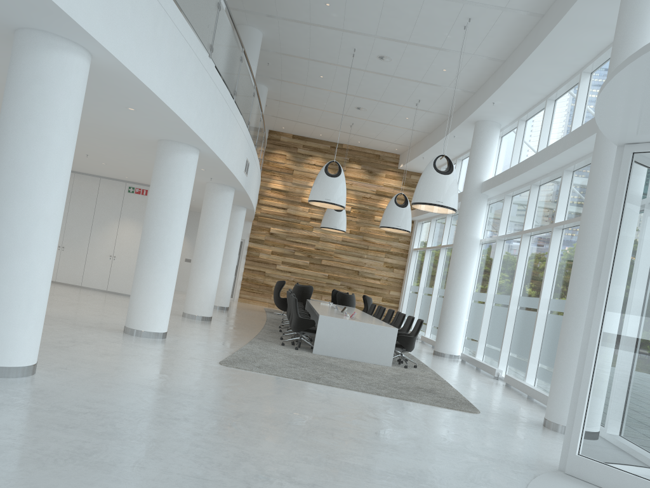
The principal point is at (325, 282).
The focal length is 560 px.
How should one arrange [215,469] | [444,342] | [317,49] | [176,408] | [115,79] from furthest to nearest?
[444,342]
[317,49]
[115,79]
[176,408]
[215,469]

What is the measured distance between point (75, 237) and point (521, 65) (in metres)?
11.9

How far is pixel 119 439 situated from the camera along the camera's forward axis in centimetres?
401

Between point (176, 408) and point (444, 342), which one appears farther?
point (444, 342)

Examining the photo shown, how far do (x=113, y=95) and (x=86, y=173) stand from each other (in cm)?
948

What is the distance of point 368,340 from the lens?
10.5 m

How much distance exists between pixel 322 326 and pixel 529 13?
22.0ft

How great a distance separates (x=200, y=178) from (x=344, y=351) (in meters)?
5.05

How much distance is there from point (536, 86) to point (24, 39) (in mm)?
9983

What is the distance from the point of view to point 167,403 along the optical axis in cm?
521

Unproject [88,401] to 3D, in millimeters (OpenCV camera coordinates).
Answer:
(-2014, 1011, 4794)

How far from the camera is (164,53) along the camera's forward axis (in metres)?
6.39

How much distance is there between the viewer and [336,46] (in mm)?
12867

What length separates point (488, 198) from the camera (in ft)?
48.8

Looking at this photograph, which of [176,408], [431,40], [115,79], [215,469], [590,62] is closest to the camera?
[215,469]

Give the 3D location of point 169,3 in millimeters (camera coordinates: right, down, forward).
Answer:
(-1735, -3109, 6266)

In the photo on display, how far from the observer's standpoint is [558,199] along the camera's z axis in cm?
1051

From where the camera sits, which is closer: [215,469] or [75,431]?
[215,469]

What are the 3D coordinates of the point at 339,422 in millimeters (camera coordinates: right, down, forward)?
(144, 1400, 5668)

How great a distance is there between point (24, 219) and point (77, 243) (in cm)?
1110

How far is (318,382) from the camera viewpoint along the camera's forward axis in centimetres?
761

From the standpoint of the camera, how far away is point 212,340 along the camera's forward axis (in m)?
9.81

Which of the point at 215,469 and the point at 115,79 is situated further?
the point at 115,79
